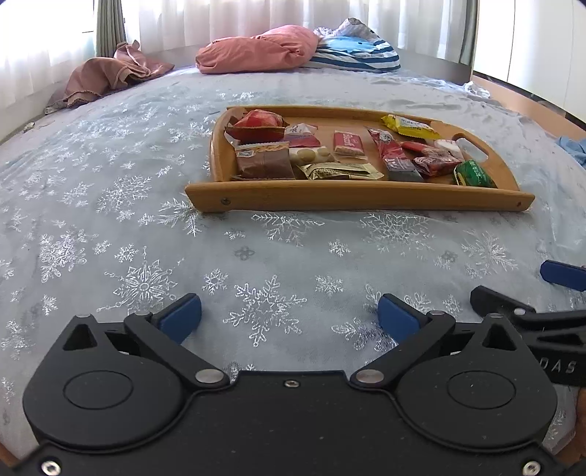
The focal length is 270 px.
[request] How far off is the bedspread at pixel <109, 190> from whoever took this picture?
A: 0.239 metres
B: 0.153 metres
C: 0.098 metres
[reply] A
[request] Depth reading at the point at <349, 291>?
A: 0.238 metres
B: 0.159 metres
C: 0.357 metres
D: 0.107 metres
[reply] B
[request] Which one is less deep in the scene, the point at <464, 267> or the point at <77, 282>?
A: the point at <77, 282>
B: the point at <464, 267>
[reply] A
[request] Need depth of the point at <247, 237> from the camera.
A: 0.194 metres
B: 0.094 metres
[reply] A
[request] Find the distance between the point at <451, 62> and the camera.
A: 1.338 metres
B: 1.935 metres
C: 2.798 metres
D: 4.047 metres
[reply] A
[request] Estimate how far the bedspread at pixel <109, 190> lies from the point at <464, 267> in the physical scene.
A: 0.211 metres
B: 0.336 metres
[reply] B
